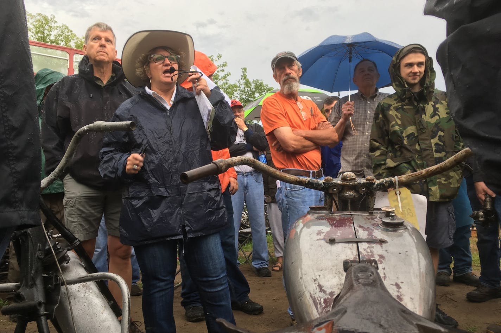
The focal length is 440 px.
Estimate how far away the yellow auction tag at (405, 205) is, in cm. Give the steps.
Opposite edges: (406, 187), (417, 229)
Actual size: about 22.8 cm
Apparent size = sqrt((417 - 406)^2 + (229 - 187)^2) = 43 px
Distance from the camera = focal length * actual size / apparent size = 440 * 22.8 / 43 = 233.3 cm
